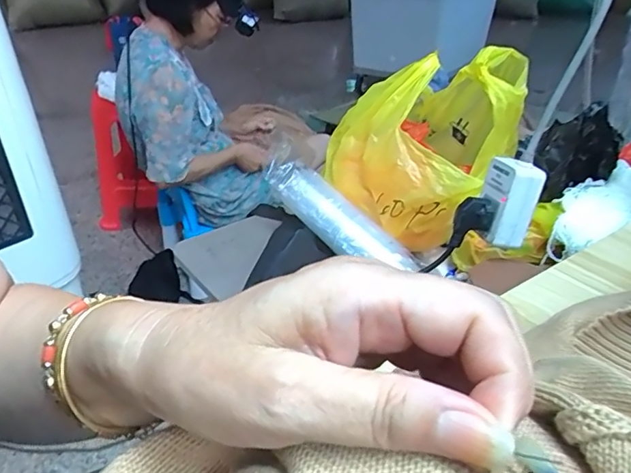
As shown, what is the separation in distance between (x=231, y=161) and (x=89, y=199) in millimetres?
911

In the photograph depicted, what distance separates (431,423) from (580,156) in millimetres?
581

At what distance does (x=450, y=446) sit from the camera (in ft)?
0.43

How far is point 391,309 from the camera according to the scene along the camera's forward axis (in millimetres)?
142

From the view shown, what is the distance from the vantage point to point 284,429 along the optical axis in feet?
0.45

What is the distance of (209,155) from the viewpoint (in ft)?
4.59

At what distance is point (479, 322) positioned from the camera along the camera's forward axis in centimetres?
13.9

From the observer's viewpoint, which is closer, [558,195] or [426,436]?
[426,436]

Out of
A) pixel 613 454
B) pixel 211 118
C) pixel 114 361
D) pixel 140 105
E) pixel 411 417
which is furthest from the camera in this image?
pixel 211 118

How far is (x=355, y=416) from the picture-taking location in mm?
135

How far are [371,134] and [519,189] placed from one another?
0.27 m

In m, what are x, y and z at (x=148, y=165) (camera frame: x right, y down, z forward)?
(-0.397, -0.168, 1.190)

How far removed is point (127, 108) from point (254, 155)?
35.8cm

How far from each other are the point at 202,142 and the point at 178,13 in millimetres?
319

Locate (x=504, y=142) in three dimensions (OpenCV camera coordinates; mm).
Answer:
(230, -115, 610)

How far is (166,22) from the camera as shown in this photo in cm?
118.8

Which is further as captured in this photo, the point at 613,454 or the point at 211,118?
the point at 211,118

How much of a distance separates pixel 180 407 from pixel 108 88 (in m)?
1.67

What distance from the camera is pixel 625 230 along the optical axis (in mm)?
523

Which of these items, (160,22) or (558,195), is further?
(160,22)

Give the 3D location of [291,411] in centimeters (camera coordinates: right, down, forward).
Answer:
(-0.7, 4.8, 13.7)

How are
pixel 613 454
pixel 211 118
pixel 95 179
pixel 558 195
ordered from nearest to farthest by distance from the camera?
pixel 613 454
pixel 558 195
pixel 211 118
pixel 95 179

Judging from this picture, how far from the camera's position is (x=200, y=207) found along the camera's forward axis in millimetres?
1376
